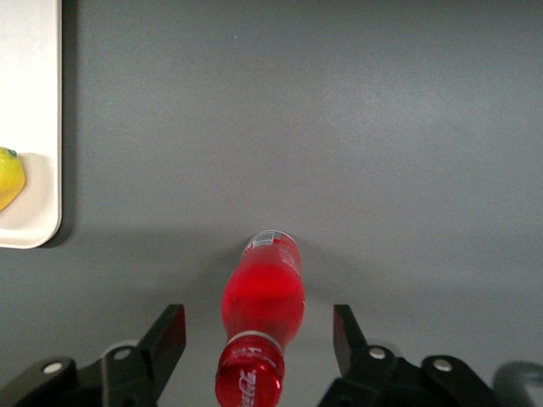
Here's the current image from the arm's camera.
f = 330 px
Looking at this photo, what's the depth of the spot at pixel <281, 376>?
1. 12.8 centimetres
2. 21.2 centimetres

1.

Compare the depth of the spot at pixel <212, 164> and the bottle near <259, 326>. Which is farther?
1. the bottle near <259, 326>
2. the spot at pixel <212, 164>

2.

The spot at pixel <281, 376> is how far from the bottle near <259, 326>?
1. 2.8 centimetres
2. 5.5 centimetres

1.

